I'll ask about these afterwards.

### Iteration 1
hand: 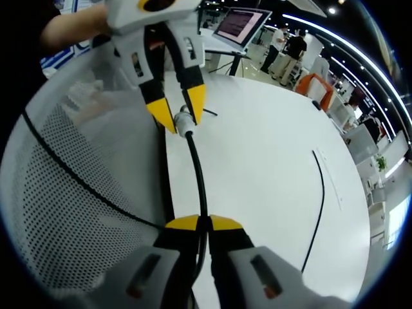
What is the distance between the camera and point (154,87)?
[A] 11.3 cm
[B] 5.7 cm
A
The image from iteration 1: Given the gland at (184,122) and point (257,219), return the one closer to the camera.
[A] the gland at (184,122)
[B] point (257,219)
A

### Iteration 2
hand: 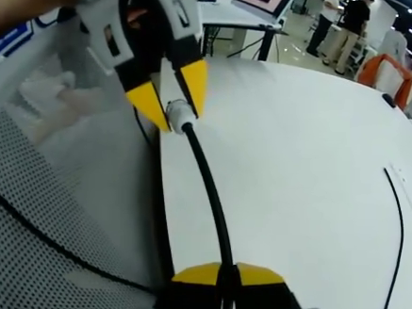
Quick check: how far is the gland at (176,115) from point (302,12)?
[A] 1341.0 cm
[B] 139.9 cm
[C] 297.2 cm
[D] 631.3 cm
D
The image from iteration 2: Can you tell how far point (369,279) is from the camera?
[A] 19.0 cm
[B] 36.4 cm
A
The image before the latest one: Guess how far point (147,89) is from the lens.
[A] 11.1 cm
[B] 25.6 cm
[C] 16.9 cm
A
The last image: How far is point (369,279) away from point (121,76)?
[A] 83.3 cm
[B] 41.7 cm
B
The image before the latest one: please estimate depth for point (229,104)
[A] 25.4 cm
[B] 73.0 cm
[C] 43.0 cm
C
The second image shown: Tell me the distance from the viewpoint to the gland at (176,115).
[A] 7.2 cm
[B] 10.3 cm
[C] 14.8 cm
C
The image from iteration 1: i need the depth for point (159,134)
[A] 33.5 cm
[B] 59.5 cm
A
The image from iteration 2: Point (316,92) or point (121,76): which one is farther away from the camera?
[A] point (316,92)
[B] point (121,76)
A
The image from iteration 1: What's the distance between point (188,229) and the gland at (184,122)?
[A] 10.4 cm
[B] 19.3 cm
A
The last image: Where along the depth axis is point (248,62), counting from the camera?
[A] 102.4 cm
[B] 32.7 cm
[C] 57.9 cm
C
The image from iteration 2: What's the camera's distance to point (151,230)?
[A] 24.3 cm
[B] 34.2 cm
A
